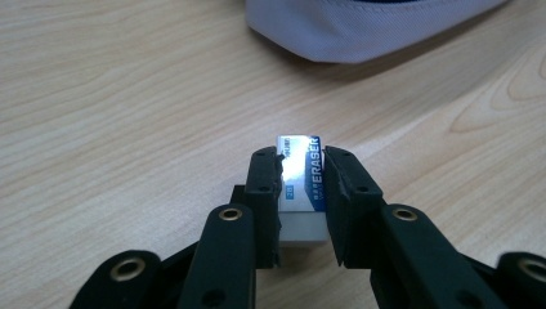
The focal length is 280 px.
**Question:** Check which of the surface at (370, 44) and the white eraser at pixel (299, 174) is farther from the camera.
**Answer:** Farther: the surface at (370, 44)

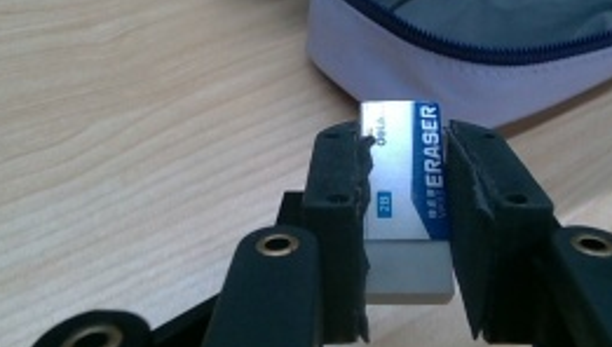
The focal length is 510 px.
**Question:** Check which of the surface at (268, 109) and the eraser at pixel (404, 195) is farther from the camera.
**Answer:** Farther: the surface at (268, 109)

